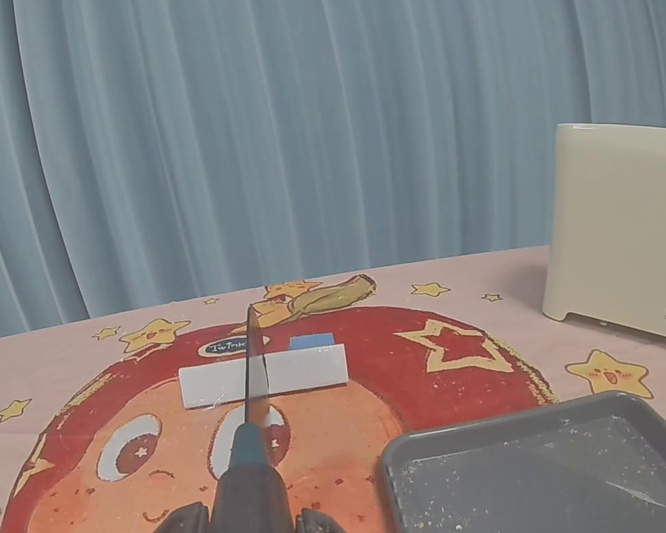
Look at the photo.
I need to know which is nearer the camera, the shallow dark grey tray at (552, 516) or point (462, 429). The shallow dark grey tray at (552, 516).
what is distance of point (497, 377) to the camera 22.0 centimetres.
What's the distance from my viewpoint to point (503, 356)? 24.3 centimetres.
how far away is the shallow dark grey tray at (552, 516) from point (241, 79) 96.8 centimetres.
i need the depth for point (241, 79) 82.9 centimetres.
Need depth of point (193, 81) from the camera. 80.4 centimetres.
